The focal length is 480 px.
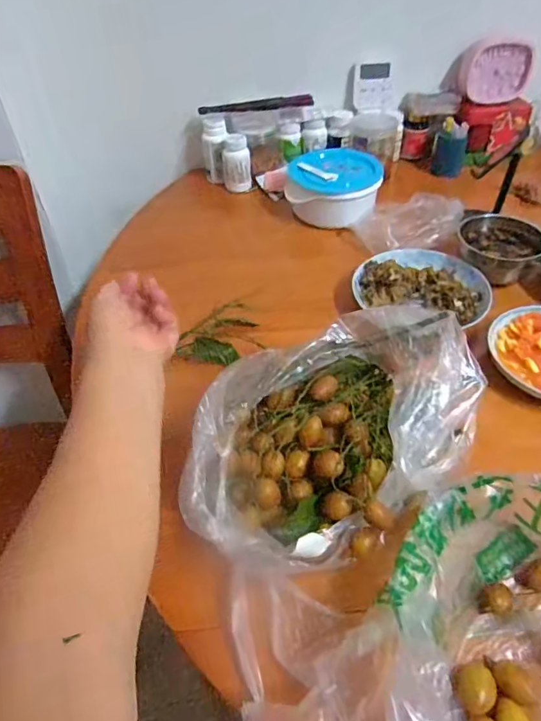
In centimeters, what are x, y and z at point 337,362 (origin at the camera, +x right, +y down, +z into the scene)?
(6.0, 0.2, 42.8)

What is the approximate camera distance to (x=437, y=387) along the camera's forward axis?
409 millimetres

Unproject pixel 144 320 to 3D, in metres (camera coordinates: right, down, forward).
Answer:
(-0.123, -0.039, 0.469)

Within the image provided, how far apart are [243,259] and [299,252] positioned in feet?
0.309

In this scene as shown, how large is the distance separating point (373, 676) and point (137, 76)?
1103 millimetres

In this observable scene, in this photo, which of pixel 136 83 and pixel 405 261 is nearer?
pixel 405 261

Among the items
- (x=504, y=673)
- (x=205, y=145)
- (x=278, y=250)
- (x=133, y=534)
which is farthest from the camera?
(x=205, y=145)

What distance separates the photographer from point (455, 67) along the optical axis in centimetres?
92.9

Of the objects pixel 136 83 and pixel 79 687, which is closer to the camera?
pixel 79 687

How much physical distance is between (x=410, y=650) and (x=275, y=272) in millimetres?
580

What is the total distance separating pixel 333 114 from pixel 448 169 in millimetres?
248

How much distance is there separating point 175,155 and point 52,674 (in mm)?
1080

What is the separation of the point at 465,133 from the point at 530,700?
2.888 feet

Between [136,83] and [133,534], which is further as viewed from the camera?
[136,83]

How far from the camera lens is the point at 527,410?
0.524 metres

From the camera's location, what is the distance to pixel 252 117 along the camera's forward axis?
3.015 feet

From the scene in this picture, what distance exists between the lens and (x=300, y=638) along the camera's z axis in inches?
14.54

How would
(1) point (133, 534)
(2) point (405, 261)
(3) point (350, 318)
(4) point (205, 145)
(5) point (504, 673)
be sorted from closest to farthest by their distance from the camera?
(1) point (133, 534) → (5) point (504, 673) → (3) point (350, 318) → (2) point (405, 261) → (4) point (205, 145)

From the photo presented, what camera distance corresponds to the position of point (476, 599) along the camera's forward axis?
1.219ft

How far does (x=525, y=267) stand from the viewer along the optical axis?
647mm

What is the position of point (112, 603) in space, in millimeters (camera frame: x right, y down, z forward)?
(-88, 135, 263)

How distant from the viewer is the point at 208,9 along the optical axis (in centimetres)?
98.4

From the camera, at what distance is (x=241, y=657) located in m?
0.358
